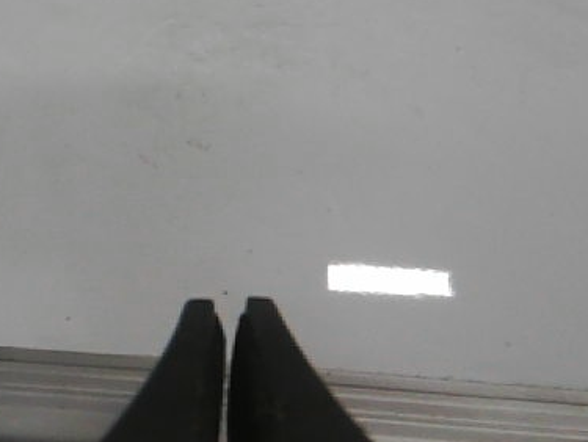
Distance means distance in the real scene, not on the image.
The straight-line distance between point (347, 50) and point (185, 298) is 7.0 centimeters.
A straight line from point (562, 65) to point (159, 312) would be 11.0 centimeters long.
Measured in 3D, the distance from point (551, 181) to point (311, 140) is 5.5 centimeters.
